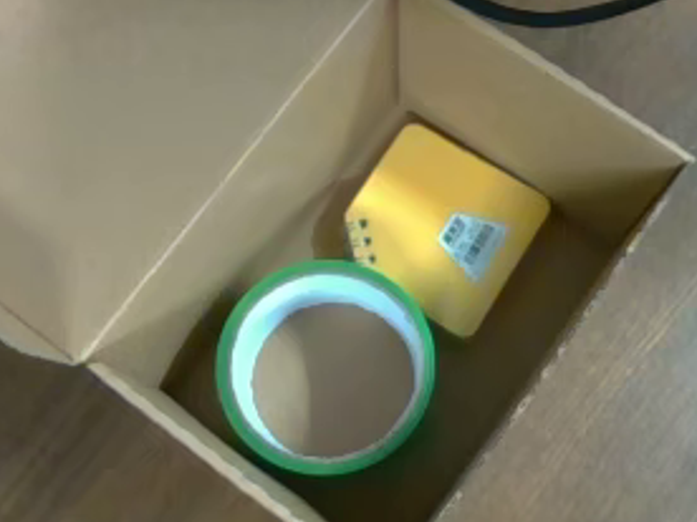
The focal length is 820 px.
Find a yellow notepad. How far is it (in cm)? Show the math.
Location: (443, 218)
Edges: (367, 182), (511, 272)
Span in pixels = sqrt((511 - 367)**2 + (272 - 182)**2) = 170 px
Actual span ~ 7.9 cm
Distance from the camera = focal length * actual span / span in pixels = 820 * 7.9 / 170 = 38.1 cm
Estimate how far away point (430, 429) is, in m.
0.38
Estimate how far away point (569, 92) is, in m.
0.30
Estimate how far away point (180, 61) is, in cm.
30.5
